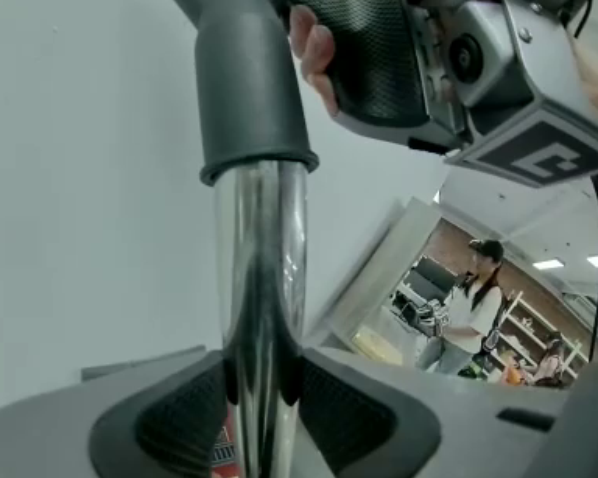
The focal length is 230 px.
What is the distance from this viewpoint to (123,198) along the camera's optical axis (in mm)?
211

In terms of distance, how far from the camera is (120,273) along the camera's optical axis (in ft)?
0.827

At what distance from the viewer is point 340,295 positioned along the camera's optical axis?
41.19 inches

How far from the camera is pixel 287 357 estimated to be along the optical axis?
0.097 metres

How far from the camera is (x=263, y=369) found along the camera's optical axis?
0.307 ft

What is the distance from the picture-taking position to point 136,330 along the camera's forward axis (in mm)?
322

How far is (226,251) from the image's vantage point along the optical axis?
9.2 cm

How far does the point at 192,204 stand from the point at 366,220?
0.639 m

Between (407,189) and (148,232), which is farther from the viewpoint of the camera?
(407,189)

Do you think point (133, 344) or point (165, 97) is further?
point (133, 344)

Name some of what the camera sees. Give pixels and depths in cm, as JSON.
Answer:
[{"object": "dark grey nozzle", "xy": [234, 47], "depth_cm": 8.3}, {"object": "chrome vacuum wand", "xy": [262, 295], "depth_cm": 9.2}]

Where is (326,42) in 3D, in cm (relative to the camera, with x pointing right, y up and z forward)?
(1.5, 8.9, 8.9)

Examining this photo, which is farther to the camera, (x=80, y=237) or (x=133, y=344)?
(x=133, y=344)

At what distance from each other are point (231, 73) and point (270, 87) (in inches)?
0.70

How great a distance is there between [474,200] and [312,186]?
5230 mm

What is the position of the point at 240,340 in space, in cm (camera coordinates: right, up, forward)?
(-2.4, -4.3, 9.2)

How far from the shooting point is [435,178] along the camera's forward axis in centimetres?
136.6

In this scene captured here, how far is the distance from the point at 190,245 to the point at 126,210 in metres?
0.112
